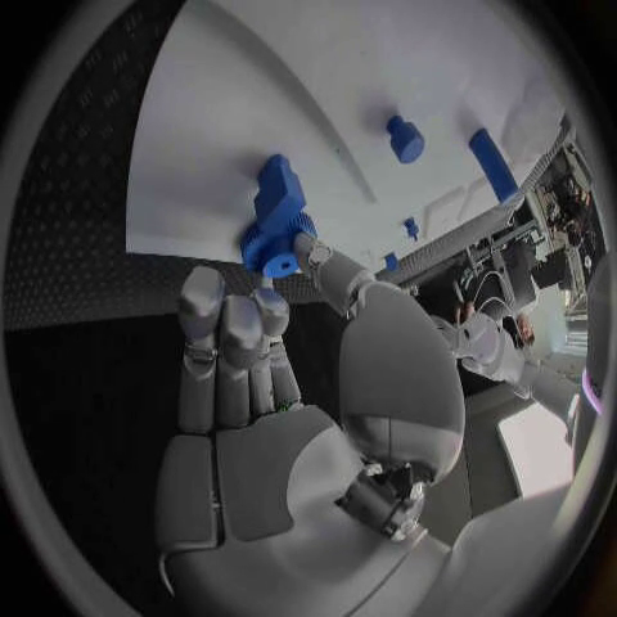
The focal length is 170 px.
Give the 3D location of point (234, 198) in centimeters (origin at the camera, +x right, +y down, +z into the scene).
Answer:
(-3.8, -4.8, 8.3)

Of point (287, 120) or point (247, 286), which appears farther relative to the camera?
point (247, 286)

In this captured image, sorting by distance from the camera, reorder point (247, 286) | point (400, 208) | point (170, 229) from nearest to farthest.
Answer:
point (170, 229) → point (400, 208) → point (247, 286)

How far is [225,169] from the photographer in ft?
0.21

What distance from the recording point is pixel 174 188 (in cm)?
6.0

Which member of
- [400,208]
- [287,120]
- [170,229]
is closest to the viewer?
[287,120]

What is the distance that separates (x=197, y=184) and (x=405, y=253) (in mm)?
349

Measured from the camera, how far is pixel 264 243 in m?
0.11

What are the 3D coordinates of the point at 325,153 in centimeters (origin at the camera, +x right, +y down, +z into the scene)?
(1.1, -6.4, 7.6)

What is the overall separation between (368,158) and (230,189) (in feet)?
0.23

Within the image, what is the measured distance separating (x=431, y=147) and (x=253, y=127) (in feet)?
0.31

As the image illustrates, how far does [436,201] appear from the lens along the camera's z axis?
0.472 ft

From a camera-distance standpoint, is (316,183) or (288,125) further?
(316,183)

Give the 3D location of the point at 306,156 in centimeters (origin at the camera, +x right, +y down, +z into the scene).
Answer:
(0.1, -6.1, 7.4)

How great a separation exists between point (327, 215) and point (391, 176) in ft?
0.18

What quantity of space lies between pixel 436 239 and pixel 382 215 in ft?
0.78

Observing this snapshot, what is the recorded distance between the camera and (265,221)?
0.07 meters

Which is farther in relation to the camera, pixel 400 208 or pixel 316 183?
pixel 400 208

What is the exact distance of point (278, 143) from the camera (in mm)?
63

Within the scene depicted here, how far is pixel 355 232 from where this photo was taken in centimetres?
16.6

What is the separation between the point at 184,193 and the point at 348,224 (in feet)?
0.43

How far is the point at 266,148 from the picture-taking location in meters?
0.06

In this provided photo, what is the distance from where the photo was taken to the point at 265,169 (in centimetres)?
7.1
